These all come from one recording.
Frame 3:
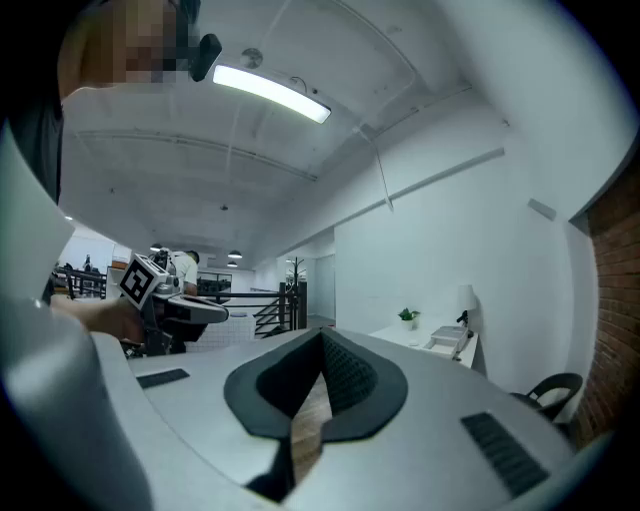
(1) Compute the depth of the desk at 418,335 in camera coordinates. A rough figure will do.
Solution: approximately 3 ft
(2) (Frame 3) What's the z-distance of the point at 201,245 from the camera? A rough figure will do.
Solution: approximately 18 ft
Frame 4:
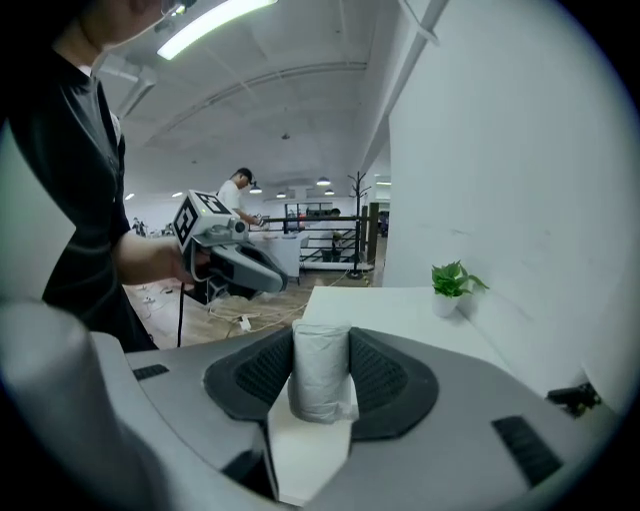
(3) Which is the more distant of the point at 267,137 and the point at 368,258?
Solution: the point at 267,137
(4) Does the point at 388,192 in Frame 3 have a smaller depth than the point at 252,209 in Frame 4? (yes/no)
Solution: yes
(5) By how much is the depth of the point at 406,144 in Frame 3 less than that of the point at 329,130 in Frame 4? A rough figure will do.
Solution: 7 ft
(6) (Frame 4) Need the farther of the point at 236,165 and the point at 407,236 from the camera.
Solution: the point at 236,165
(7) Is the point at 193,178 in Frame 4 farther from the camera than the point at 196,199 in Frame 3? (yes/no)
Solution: yes
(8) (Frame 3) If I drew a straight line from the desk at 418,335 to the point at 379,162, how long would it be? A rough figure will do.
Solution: approximately 7 ft
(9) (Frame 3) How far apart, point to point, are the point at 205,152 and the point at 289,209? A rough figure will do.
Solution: approximately 8 ft
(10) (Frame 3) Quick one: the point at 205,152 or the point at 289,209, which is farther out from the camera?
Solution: the point at 289,209
